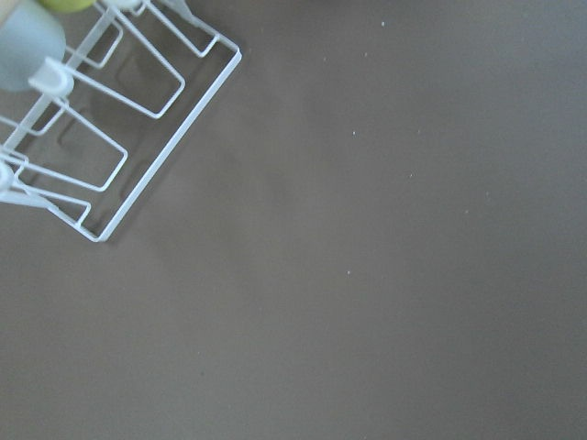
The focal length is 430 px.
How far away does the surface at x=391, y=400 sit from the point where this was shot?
384 mm
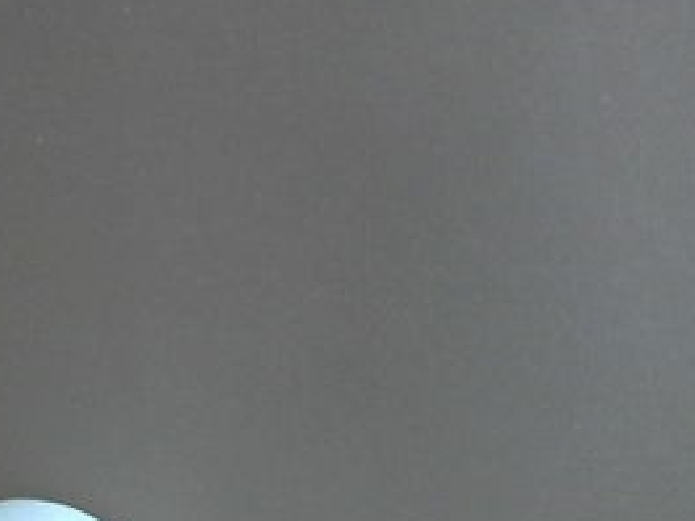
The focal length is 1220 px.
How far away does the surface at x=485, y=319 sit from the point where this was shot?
250 mm
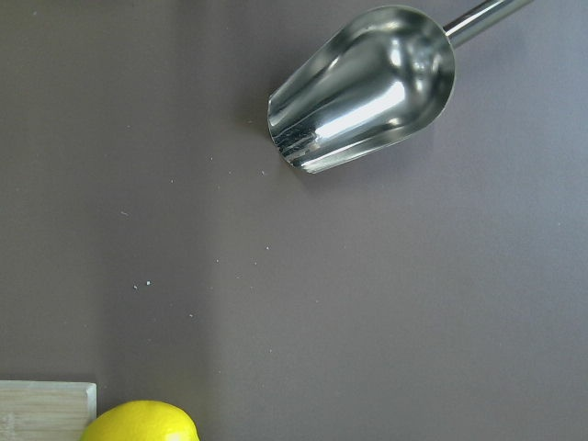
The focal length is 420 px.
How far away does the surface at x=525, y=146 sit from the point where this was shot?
364 mm
